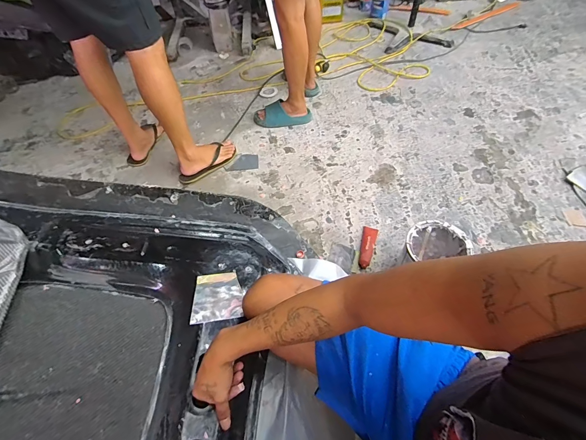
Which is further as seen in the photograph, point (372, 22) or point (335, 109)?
point (372, 22)

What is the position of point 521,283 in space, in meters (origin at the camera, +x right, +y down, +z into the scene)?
(0.155, 0.043, 0.213)

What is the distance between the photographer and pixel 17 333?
23.13 inches

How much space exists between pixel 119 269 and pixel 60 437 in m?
0.29

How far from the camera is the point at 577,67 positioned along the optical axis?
154.8 centimetres

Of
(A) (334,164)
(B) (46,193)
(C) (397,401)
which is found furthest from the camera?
(A) (334,164)

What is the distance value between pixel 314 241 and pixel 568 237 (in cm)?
84.0

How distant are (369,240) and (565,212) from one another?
707mm

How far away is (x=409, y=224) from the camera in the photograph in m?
1.10

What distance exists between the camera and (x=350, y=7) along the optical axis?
2036 mm

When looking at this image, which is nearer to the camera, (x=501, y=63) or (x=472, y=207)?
(x=472, y=207)

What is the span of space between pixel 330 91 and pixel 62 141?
129.7 centimetres

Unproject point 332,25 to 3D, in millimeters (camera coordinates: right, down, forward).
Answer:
(247, -1211, 1948)

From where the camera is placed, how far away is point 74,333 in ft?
2.00

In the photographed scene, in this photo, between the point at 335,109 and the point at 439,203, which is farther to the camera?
the point at 335,109

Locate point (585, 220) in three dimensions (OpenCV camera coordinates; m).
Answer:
(1.001, 0.001, 1.074)

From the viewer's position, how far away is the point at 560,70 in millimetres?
1541

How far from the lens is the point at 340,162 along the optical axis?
1.29 meters

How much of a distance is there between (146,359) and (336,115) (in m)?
1.24

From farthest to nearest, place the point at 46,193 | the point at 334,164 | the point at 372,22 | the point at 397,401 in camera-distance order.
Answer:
the point at 372,22 → the point at 334,164 → the point at 46,193 → the point at 397,401

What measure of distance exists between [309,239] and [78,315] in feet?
2.22

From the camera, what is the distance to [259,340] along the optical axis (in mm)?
470

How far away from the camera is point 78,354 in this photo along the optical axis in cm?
59.3
